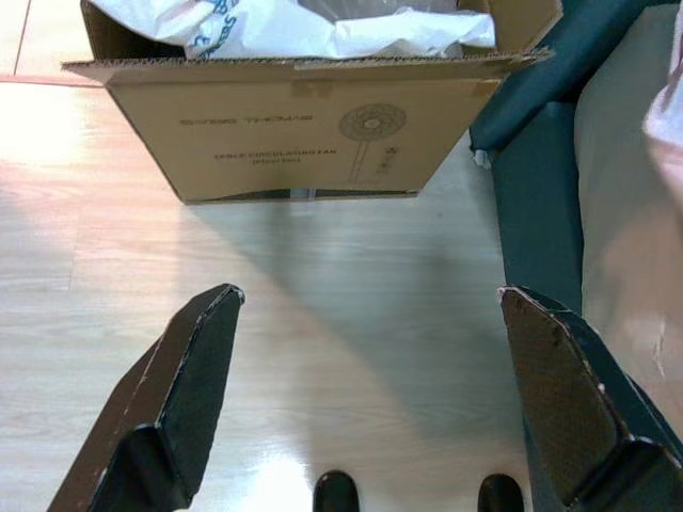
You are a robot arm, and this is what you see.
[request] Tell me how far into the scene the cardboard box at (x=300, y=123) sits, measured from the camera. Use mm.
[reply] Approximately 495 mm.
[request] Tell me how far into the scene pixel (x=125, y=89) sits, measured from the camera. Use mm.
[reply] Approximately 416 mm.
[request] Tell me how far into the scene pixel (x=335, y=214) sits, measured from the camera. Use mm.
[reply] Approximately 782 mm.
